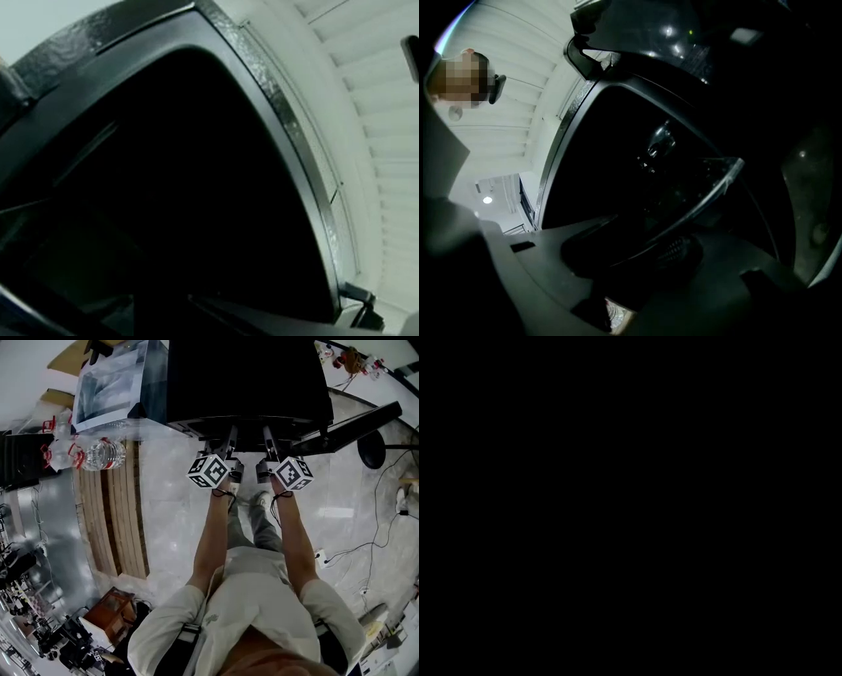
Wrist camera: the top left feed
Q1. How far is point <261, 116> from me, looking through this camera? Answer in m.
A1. 0.104 m

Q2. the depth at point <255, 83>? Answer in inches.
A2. 4.1 in

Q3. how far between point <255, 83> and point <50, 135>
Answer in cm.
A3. 10.1 cm

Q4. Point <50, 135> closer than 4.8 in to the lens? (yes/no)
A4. Yes

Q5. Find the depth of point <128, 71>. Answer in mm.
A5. 67 mm

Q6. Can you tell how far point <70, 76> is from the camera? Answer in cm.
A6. 5.4 cm

